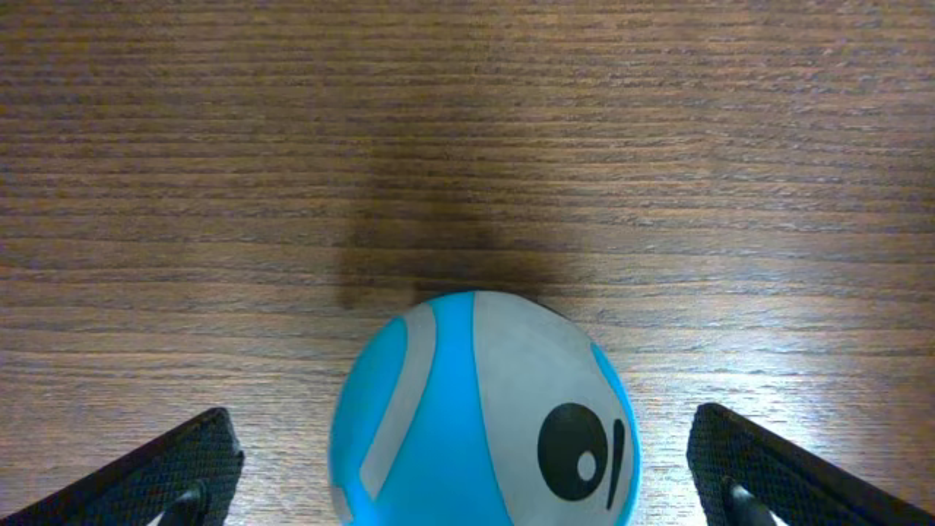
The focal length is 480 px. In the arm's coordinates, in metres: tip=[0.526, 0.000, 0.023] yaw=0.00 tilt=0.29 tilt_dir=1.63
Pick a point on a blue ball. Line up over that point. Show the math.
Blue ball: at (485, 422)
Where the gripper would land: (464, 431)
Offset right in the picture ≈ 0.004 m
Offset up in the picture ≈ 0.012 m
Picture right, in the arm's axes = (cos(yaw), sin(yaw)) = (cos(0.00), sin(0.00)) = (1.000, 0.000)
Picture up, in the arm's axes = (-sin(yaw), cos(yaw)) = (0.000, 1.000)
Move = offset right · picture right + offset up · picture up = 0.004 · (1.000, 0.000) + 0.012 · (0.000, 1.000) = (0.004, 0.012) m
Goal = tip + move = (0.526, 0.000) + (0.004, 0.012) = (0.530, 0.012) m
Distance to move = √(0.004² + 0.012²) = 0.013 m
Lined up to begin with (within 0.02 m)? 0.013 < 0.02, so yes
